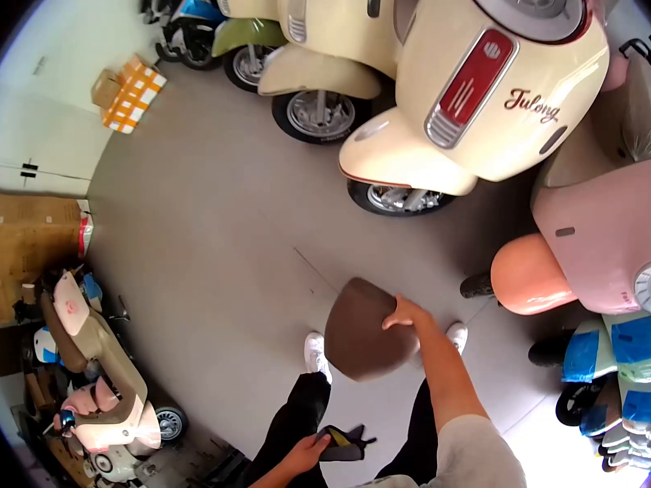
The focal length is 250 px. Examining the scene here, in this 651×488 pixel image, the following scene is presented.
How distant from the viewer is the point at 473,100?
0.304 m

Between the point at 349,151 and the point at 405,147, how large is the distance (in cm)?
15.3

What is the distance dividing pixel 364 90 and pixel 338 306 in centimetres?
71.4

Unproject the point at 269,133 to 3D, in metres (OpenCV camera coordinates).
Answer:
(-0.291, -0.567, 1.183)

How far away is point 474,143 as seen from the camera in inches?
16.52

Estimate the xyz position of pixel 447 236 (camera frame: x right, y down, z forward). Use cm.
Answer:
(49.4, -3.2, 93.2)

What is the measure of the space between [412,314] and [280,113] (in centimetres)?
86.2

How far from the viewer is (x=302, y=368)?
45.64 inches

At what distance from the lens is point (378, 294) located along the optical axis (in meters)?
0.724

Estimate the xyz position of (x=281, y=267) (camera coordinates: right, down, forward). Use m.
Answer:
(-0.207, 0.111, 1.156)

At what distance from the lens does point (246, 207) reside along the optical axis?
1195 mm

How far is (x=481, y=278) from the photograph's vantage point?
0.672 meters

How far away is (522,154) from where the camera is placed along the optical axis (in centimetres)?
38.1

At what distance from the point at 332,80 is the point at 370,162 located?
0.319 metres

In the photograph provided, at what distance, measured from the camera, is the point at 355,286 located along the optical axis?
2.436ft

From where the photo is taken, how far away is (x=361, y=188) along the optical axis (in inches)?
31.75
